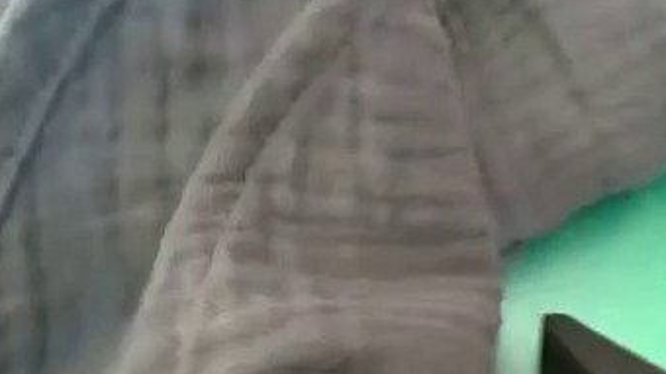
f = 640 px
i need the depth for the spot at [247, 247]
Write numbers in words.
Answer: nine centimetres
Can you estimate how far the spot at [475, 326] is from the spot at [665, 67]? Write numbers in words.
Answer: six centimetres
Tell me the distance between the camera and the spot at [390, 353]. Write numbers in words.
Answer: eight centimetres
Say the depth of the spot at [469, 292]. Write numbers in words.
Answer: nine centimetres
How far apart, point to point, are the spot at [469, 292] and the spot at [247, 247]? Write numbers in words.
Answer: three centimetres
